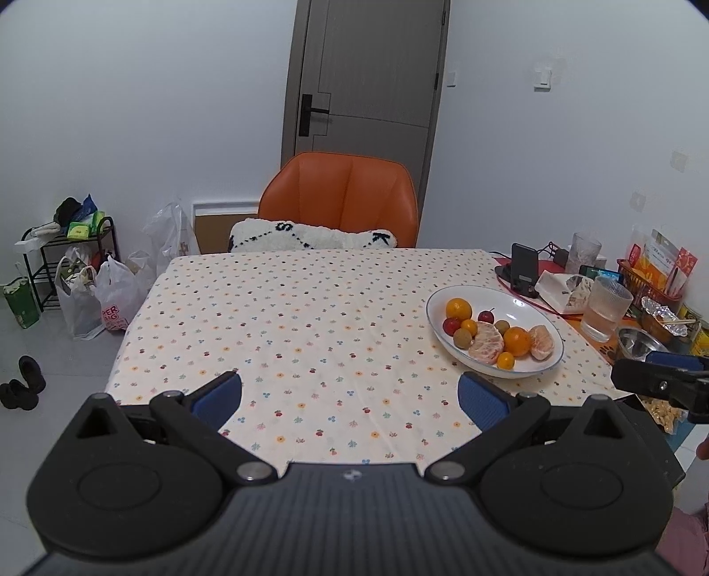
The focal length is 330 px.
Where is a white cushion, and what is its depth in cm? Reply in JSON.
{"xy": [310, 237], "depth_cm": 89.4}
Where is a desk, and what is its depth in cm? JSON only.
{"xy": [340, 325], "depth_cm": 44.7}
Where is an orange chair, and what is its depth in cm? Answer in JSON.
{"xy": [339, 195], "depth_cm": 97.1}
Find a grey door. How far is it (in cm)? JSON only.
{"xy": [368, 80], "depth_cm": 152.4}
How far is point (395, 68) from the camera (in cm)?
151.9
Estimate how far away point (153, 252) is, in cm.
159.4
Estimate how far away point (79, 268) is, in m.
1.257
